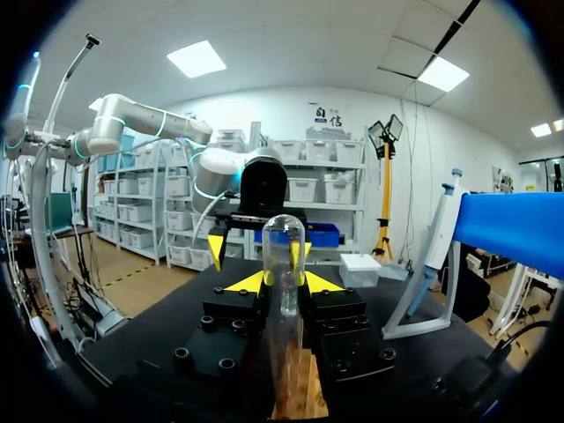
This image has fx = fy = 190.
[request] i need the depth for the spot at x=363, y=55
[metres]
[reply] Depth: 1.437 metres.
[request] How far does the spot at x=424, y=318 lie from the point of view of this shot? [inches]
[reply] About 10.4 inches.
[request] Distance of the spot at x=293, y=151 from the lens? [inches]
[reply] It's roughly 74.8 inches from the lens.
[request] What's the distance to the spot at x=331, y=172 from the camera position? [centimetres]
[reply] Somewhere near 221.0 centimetres.
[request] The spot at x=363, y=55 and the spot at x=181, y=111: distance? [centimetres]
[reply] Roughly 286.5 centimetres in a straight line.
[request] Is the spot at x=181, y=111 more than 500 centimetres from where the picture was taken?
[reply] no
